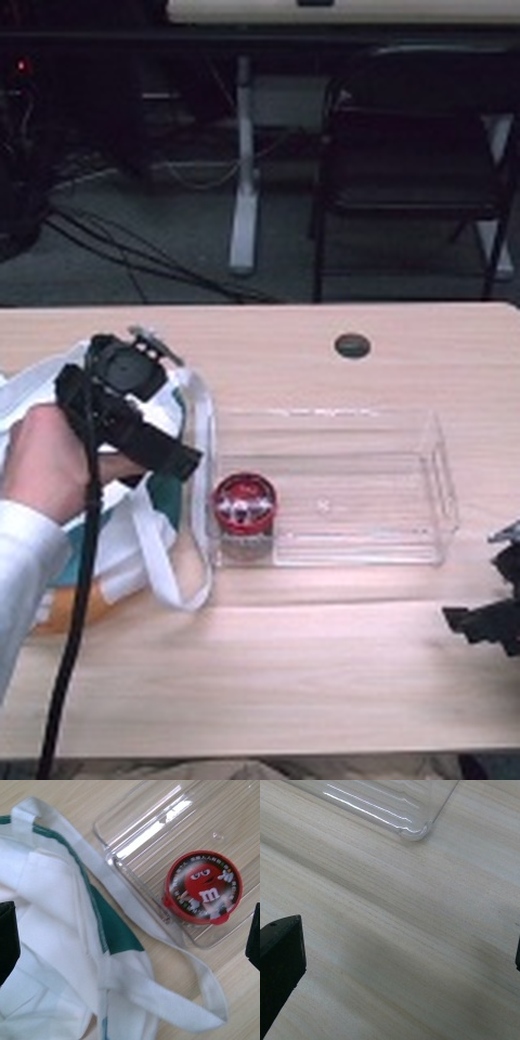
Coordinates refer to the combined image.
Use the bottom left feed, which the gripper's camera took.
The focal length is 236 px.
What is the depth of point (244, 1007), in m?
0.256
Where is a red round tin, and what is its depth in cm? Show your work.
Pixel: (203, 887)
Edge pixels: (167, 880), (240, 895)
Span in pixels = √((240 − 167)² + (895 − 880)²) = 75 px
Physical span ≈ 6.2 cm
Distance from the camera = focal length × physical span / span in pixels = 236 × 6.2 / 75 = 19.5 cm
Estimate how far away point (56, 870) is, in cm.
25.3
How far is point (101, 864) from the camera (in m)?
0.296
